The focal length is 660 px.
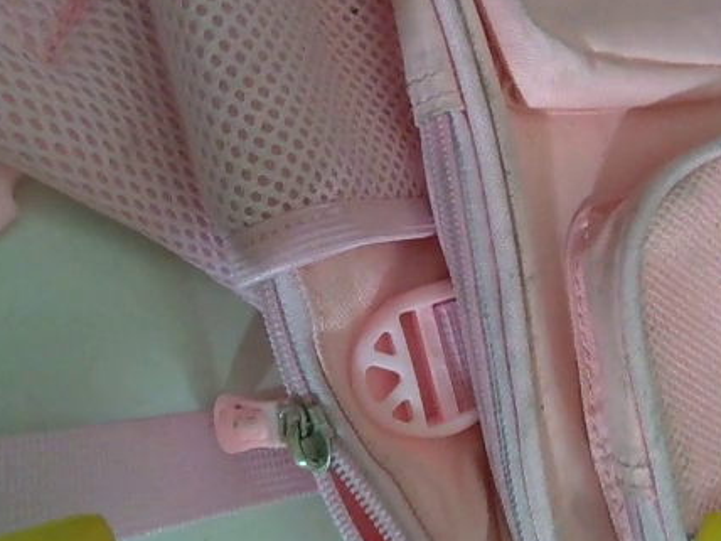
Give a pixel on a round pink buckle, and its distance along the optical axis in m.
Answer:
(418, 380), 0.145 m

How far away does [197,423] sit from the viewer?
15.7 cm

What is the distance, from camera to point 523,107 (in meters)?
0.154

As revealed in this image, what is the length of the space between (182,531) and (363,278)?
0.238 feet

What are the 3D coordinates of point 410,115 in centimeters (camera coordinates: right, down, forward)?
(1.2, -3.5, 15.3)

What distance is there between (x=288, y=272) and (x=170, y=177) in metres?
0.035

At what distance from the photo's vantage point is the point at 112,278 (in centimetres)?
15.3

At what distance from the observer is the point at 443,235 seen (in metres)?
0.146

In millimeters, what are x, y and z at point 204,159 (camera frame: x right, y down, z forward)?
(-31, -22, 133)

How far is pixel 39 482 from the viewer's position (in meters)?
0.141

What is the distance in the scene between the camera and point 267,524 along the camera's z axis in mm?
160

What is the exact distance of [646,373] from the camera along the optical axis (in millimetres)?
140

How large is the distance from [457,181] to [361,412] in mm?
53

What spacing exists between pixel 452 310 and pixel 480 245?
0.018 m

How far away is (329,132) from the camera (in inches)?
5.38
